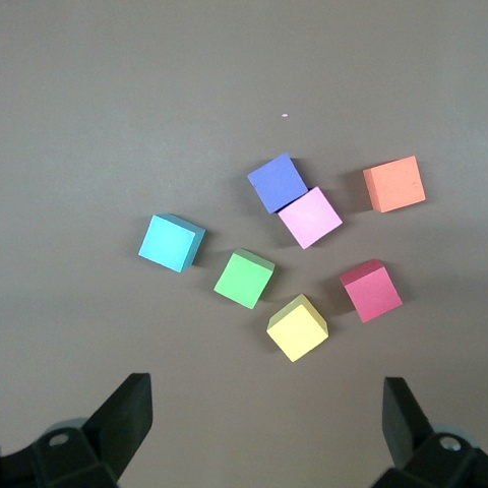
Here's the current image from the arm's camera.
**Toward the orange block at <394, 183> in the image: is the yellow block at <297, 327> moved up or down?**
up

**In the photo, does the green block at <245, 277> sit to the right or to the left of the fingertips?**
left

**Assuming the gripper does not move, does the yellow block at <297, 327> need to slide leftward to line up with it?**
yes

